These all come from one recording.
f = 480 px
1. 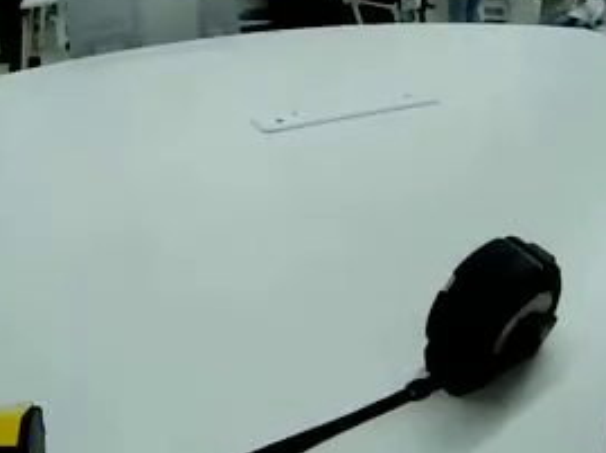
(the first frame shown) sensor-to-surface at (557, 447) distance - 227 mm.
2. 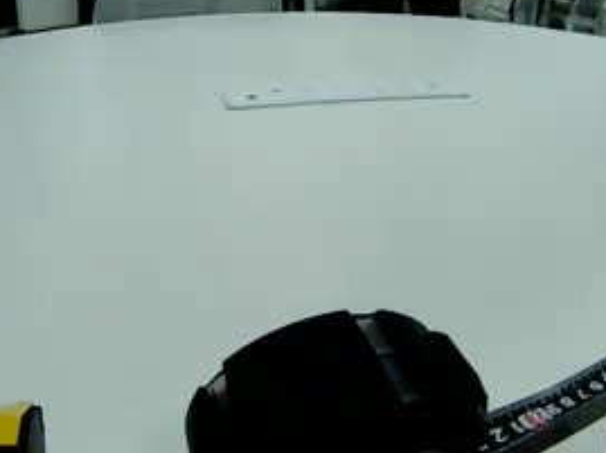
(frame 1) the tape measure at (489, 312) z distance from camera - 233 mm.
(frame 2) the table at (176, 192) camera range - 334 mm.
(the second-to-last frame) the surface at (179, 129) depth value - 609 mm.
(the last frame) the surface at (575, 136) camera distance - 458 mm.
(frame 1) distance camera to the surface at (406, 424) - 254 mm.
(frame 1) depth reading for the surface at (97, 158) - 534 mm.
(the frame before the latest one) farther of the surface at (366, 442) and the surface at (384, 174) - The surface at (384, 174).
